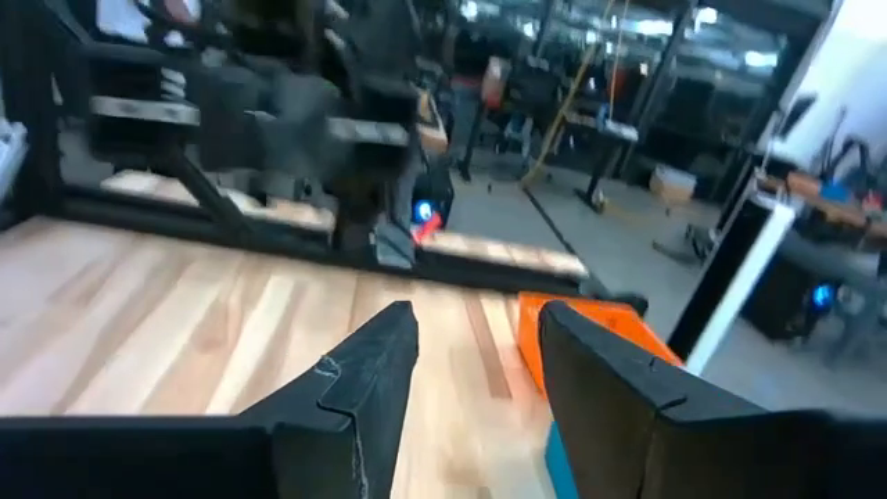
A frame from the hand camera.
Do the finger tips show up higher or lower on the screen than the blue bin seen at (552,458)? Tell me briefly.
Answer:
In the image, the finger tips appear higher than the blue bin seen at (552,458).
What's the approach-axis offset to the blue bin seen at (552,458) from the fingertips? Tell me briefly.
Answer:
Roughly 0.182 meters ahead of the tips.
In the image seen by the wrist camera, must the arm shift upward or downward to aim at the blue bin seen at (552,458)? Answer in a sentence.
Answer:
I'd say down.
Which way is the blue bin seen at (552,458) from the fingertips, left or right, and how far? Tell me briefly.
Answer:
0.079 meters to the right, more or less.
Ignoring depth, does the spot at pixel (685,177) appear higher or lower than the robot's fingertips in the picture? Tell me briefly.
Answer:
The spot at pixel (685,177) is higher in the picture.
